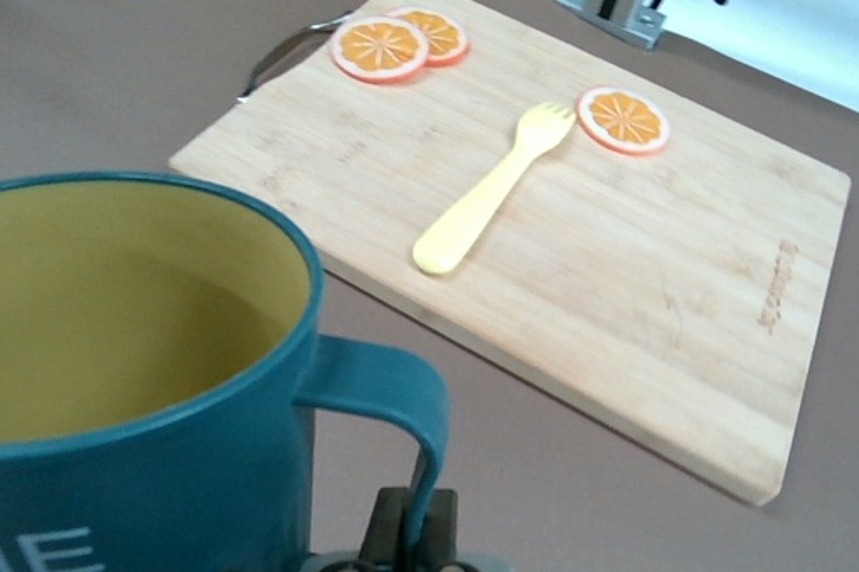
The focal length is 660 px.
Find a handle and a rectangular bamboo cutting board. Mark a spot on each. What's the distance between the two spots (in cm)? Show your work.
Handle: at (442, 248), depth ~ 31.7 cm
Rectangular bamboo cutting board: at (647, 286), depth ~ 33.3 cm
Offset across the image ~ 10.6 cm
Depth offset = 33.3 - 31.7 = 1.6 cm
Total distance = sqrt(offset across the image**2 + depth offset**2) = sqrt(10.6**2 + 1.6**2) = 10.7 cm
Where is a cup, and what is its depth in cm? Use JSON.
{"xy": [123, 365], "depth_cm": 15.3}
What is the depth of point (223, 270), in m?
0.138
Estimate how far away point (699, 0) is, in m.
0.548
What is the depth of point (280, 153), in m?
0.342
